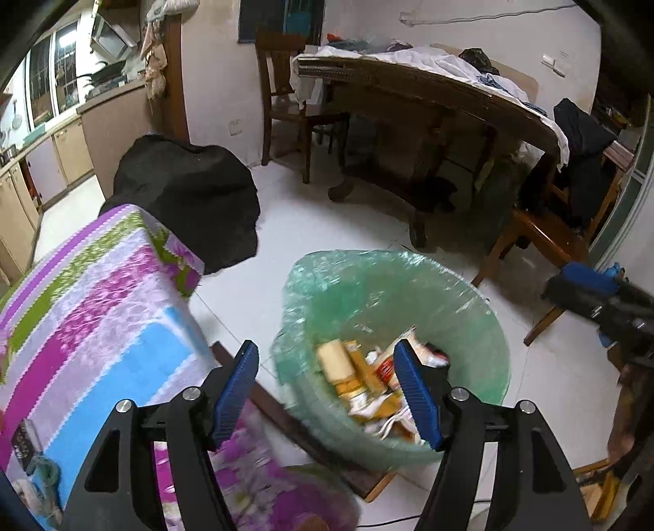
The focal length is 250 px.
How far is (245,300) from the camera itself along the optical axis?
848 mm

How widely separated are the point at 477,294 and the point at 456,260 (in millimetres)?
886

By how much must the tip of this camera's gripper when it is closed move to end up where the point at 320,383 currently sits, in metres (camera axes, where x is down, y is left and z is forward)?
(0.056, 0.005, 0.075)

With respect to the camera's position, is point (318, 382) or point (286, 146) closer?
point (318, 382)

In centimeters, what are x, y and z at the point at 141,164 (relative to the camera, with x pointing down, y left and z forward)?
(-54.8, 88.3, 86.5)

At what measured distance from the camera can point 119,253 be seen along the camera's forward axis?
0.844 feet

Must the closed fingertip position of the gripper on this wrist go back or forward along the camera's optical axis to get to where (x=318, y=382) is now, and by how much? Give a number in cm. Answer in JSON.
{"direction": "forward", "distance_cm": 7.5}

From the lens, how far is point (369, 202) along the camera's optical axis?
1302 mm

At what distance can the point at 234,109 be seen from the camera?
1171 mm

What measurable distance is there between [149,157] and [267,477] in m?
1.334

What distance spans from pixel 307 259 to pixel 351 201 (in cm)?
109.4

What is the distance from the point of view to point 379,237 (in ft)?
3.658

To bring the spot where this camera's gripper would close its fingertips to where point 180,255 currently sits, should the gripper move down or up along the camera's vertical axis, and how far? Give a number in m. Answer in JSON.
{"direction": "up", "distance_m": 0.085}

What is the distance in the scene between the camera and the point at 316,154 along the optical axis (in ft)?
5.643

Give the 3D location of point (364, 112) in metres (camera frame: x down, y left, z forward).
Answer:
(-0.579, -0.132, 0.728)

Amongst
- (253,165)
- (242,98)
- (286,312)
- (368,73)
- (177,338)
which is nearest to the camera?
(177,338)

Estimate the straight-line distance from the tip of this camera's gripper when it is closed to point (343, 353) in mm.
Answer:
168

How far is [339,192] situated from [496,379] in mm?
1179

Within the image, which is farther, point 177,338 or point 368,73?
point 368,73

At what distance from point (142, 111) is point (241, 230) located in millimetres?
1044

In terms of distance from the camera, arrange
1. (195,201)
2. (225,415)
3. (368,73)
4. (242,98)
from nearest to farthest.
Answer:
(225,415) < (368,73) < (195,201) < (242,98)

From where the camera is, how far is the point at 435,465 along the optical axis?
514 millimetres

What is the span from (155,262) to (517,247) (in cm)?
165.5

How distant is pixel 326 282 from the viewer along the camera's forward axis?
28.0 centimetres

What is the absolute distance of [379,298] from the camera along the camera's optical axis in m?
0.334

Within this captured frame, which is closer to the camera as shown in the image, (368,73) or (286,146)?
(368,73)

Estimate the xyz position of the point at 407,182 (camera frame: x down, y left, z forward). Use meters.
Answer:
(-0.458, -0.385, 1.087)
